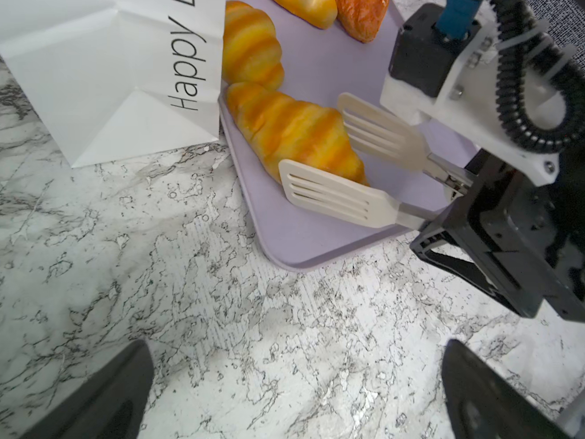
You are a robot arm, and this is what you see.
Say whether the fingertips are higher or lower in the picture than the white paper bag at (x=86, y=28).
Lower.

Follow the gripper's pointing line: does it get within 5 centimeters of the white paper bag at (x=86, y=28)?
No.

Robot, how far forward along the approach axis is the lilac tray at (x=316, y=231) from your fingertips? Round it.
6 inches.

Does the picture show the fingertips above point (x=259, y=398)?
Yes.

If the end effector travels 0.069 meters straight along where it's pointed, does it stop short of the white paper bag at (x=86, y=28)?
Yes.

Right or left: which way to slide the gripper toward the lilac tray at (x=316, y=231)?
Right.

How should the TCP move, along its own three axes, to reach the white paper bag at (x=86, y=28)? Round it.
Left by 4 inches / up by 3 inches / forward by 4 inches.

